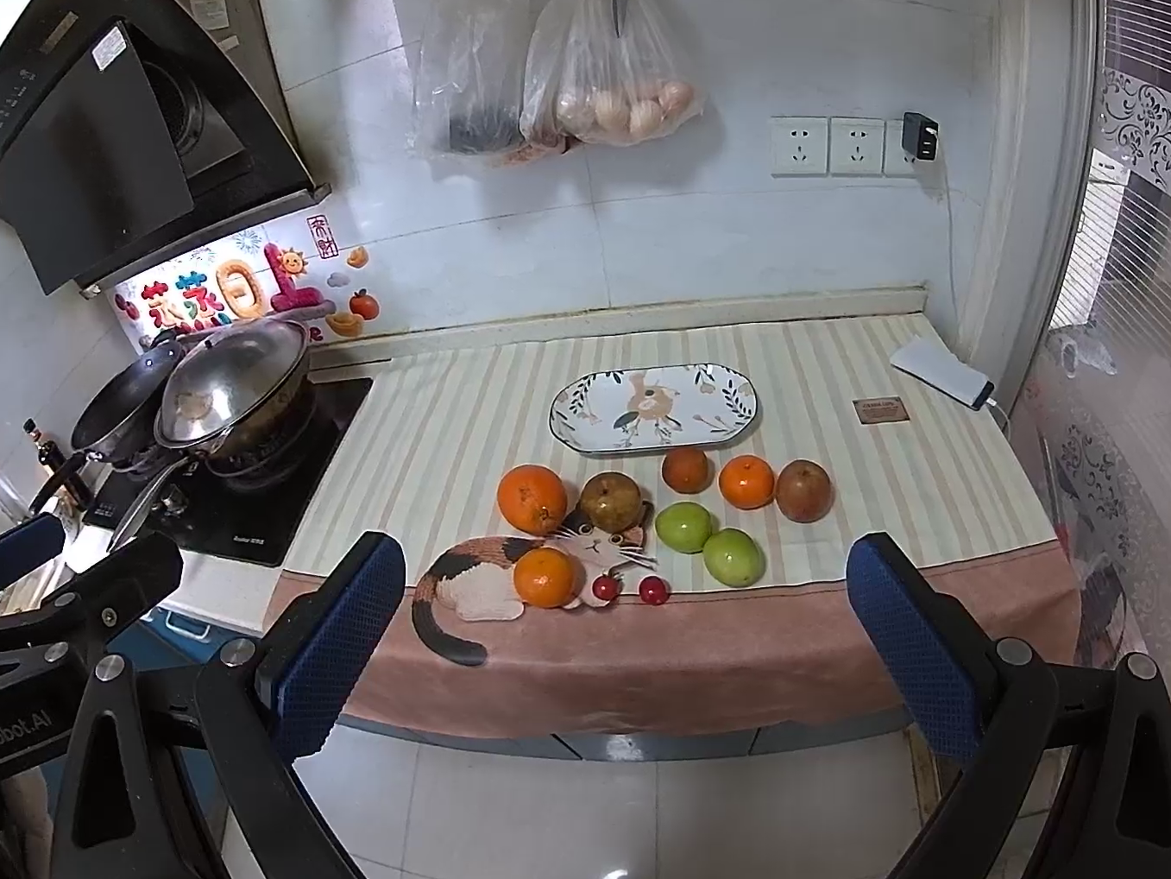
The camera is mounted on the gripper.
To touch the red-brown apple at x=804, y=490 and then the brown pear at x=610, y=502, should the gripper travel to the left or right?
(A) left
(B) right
(A) left
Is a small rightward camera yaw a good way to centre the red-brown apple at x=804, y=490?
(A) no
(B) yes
(B) yes
